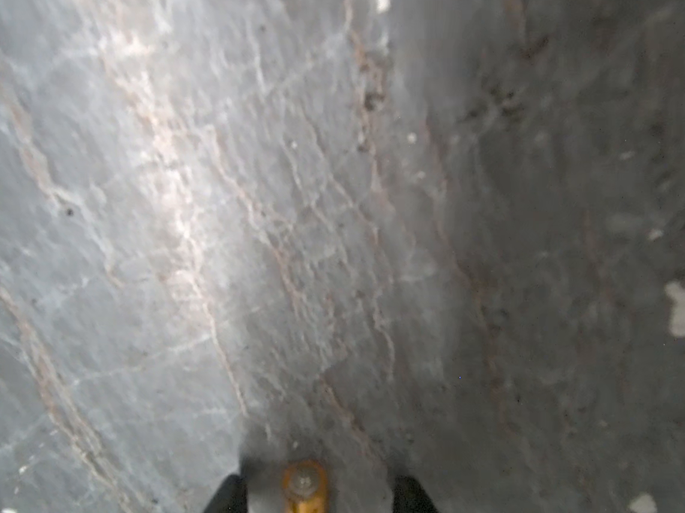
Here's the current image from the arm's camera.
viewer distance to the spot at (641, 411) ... 0.091 meters
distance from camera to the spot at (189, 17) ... 0.061 meters
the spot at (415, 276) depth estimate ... 0.078 meters
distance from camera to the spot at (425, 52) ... 0.064 meters
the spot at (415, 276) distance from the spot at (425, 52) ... 0.036 meters
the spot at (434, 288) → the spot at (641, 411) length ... 0.056 meters
